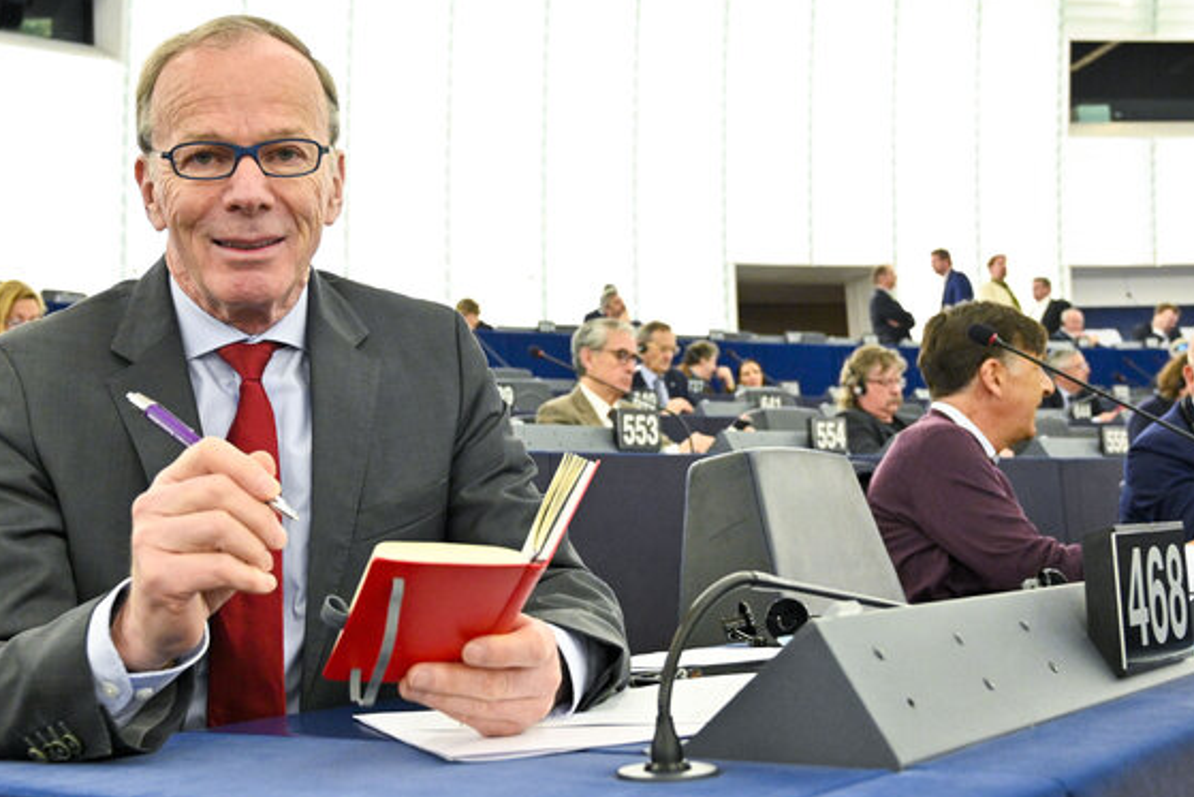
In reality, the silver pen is 0.01 metres wide.
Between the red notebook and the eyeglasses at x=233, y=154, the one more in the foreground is the red notebook.
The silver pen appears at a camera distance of 1.45 metres.
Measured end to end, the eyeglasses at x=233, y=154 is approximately 0.14 metres.
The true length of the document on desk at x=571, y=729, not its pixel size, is 0.26 metres.
